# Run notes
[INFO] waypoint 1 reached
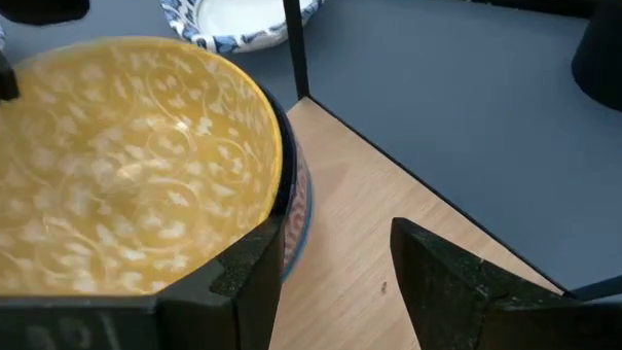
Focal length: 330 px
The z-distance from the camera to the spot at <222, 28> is 356 mm.
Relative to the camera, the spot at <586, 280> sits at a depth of 211 mm.
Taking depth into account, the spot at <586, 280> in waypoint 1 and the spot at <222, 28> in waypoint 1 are 379 mm apart.
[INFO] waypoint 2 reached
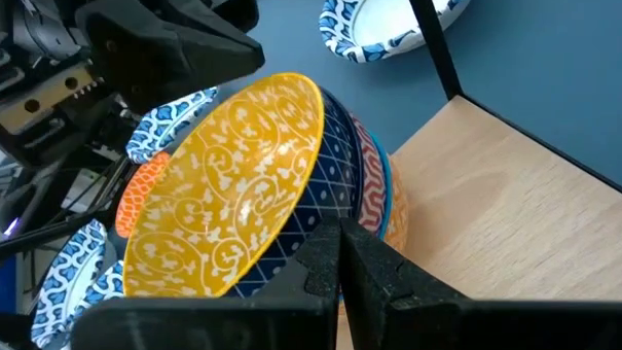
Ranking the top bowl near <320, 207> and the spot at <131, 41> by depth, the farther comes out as the spot at <131, 41>.
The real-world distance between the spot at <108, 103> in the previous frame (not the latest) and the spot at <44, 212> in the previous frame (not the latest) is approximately 53 mm.
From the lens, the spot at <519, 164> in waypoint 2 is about 175 mm away.
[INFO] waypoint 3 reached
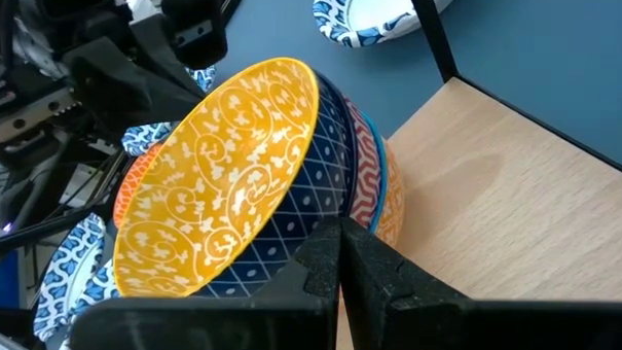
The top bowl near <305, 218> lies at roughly 108 mm from the camera.
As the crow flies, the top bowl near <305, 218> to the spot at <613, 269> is 123 mm.
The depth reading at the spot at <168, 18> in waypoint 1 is 316 mm.
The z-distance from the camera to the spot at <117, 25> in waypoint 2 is 155 mm.
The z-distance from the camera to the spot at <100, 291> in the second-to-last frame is 428 mm.
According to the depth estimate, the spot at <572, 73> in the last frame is 211 mm from the camera.
